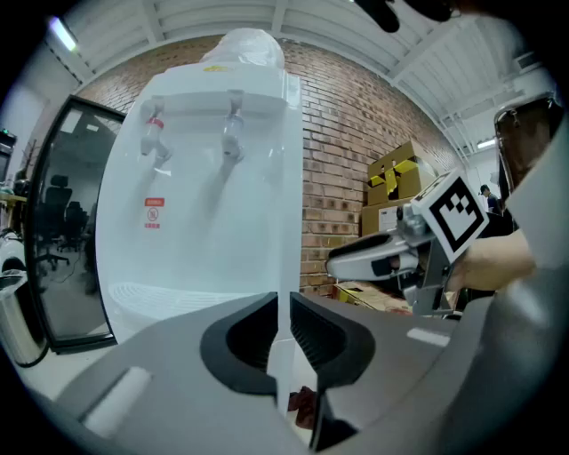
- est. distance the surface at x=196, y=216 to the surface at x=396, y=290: 698 mm
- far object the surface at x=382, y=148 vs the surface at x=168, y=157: The surface at x=382, y=148
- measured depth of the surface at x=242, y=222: 169 mm
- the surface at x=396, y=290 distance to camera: 425 mm
